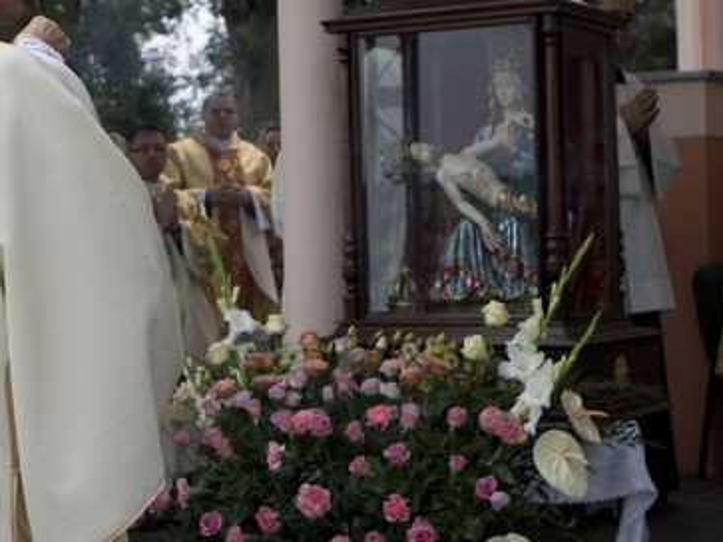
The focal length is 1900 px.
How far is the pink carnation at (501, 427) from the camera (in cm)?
521.9
